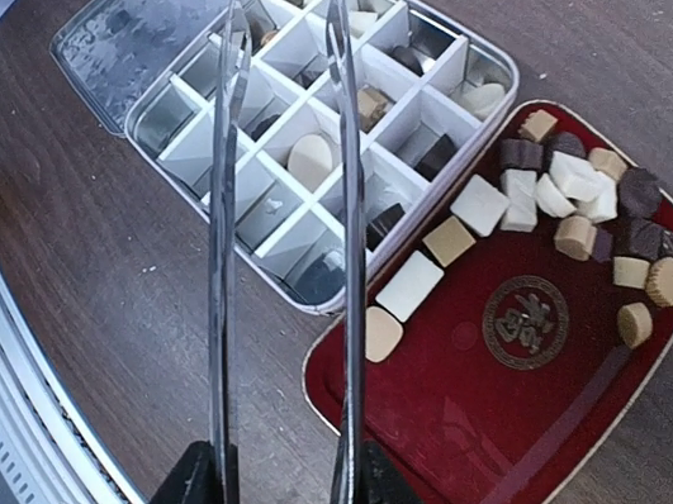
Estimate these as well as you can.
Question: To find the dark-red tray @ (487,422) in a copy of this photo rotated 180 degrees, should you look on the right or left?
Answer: left

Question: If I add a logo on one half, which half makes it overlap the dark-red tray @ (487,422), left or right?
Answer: right

